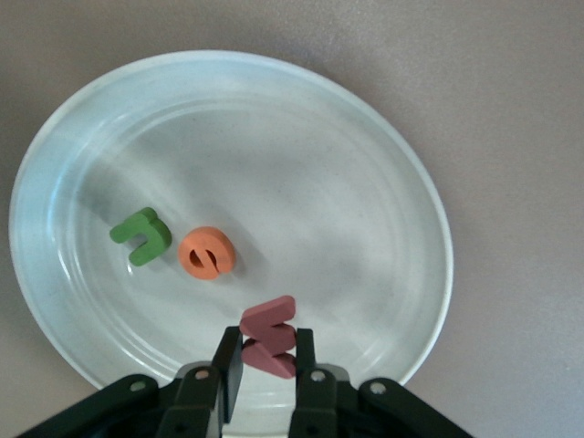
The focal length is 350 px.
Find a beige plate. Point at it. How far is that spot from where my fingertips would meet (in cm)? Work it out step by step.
Where the fingertips would meet: pixel (271, 348), depth ≈ 16.4 cm
Beige plate: pixel (383, 163), depth ≈ 14.8 cm
Ahead = object depth − fingertip depth = 14.8 − 16.4 = -1.6 cm
Right of the fingertips ≈ 4.8 cm
Down from the fingertips ≈ -8.4 cm
Straight-line distance = √(ahead² + right² + down²) = √((-1.6)² + 4.8² + (-8.4)²) = 9.8 cm
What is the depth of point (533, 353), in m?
0.193
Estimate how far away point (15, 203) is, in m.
0.148
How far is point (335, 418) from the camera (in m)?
0.091
